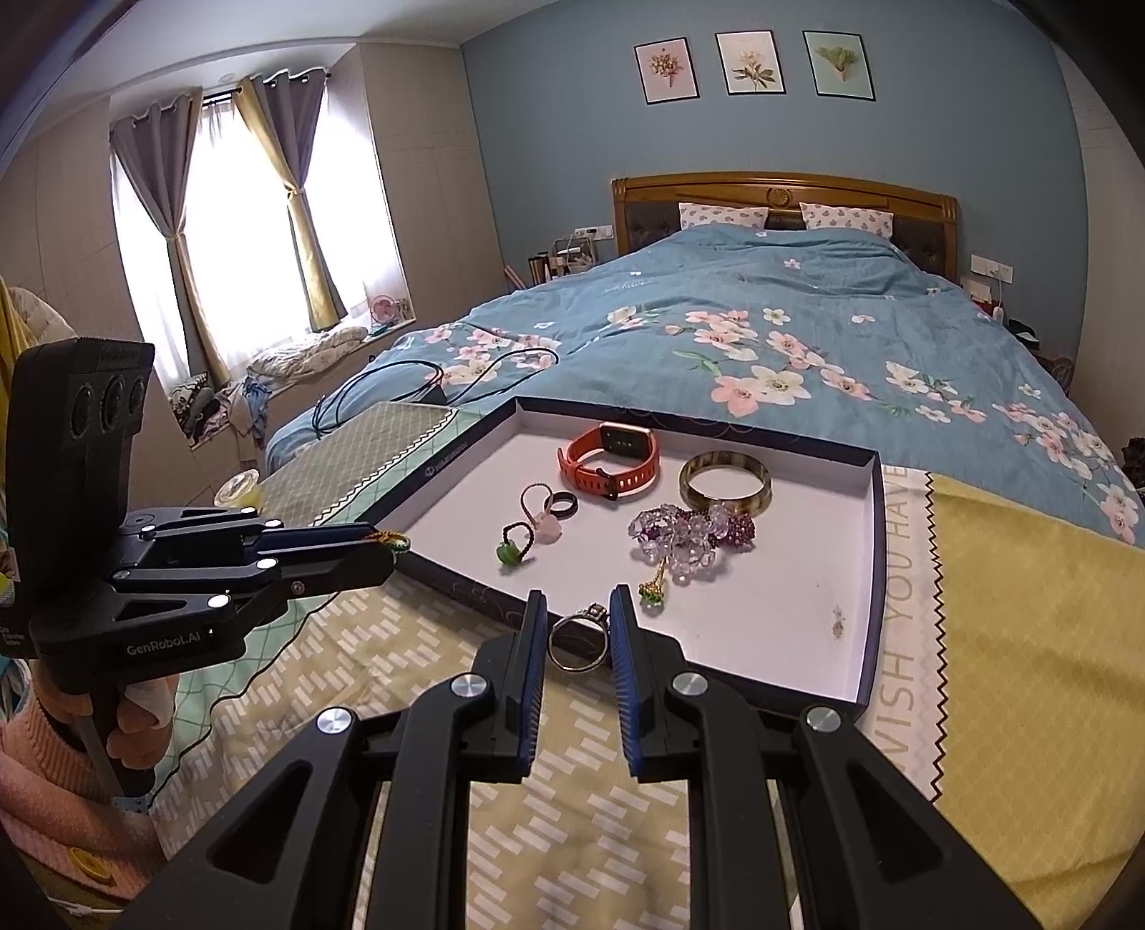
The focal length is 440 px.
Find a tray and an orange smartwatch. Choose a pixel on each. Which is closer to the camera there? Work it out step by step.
Tray: at (761, 614), depth ≈ 20.1 cm
Orange smartwatch: at (622, 441), depth ≈ 32.3 cm
Depths: 20.1 < 32.3
Closer: tray
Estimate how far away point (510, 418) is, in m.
0.382
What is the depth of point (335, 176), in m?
1.795
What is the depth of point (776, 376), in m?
0.550
